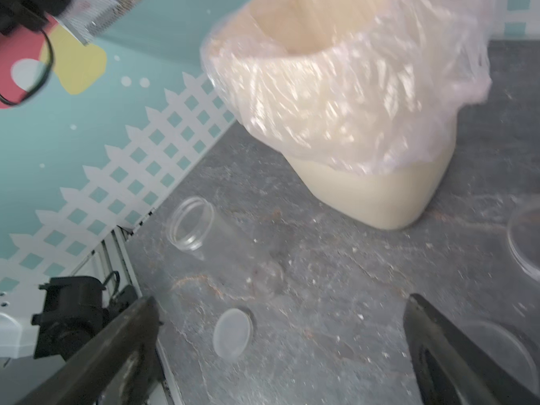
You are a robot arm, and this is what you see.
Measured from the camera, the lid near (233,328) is 36.4cm away.
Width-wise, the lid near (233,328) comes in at 5.3cm.
